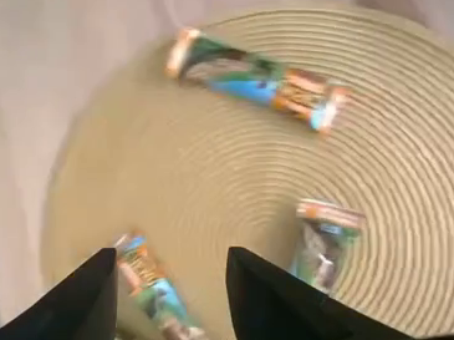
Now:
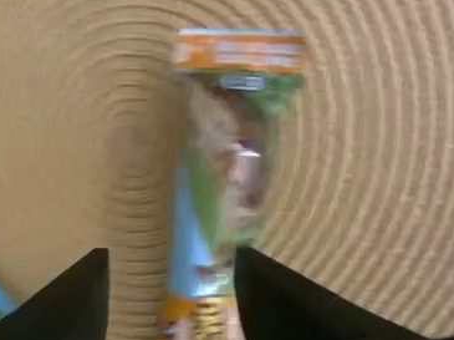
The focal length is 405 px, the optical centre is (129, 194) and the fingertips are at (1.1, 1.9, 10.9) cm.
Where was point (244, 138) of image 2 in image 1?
[326, 254]
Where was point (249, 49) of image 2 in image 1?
[335, 213]
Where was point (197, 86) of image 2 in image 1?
[307, 225]
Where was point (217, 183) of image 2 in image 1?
[311, 272]
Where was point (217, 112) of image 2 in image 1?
[315, 240]
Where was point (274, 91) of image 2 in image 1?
[345, 235]
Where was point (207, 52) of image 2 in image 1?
[315, 211]
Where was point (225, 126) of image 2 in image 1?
[319, 247]
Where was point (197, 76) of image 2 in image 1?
[307, 220]
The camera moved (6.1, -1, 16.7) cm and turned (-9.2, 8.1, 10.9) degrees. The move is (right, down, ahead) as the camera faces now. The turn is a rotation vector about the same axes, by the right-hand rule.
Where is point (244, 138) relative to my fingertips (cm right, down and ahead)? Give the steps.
In image 1: (326, 254)
Lens distortion: small, but the parallax is too slight for a reliable depth
Depth ~ 12.7 cm
Right of the camera = (x - centre x) * depth / focal length = (244 - 129) * 12.7 / 405 = 3.6 cm
Down from the camera = (y - centre y) * depth / focal length = (138 - 194) * 12.7 / 405 = -1.8 cm
Offset = (right, down, depth) - fingertips = (3.6, -1.8, 12.7) - (1.1, 1.9, 10.9) = (2.5, -3.7, 1.8) cm
Between the fingers? no
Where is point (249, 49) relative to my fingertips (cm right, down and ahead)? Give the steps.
In image 1: (335, 213)
Lens distortion: small
With the camera's turn undone = (335, 213) rotated by (9.2, -8.1, -10.9) degrees = (263, 116)
Parallax in y = 116 - 49 = 67 px
Pixels from centre = 116 - 194 = -78 px
Depth = (focal length * move down - pixels from centre * move ahead) / parallax = (405 * (-1) - (-78) * 16.7) / 67 = (-405 - (-1302.6)) / 67 = 897.6 / 67 = 13.4 cm
Right of the camera = (x - centre x) * depth / focal length = (249 - 129) * 13.4 / 405 = 4.0 cm
Down from the camera = (y - centre y) * depth / focal length = (49 - 194) * 13.4 / 405 = -4.8 cm
Offset = (right, down, depth) - fingertips = (4.0, -4.8, 13.4) - (1.1, 1.9, 10.9) = (2.9, -6.7, 2.5) cm
Between the fingers? no
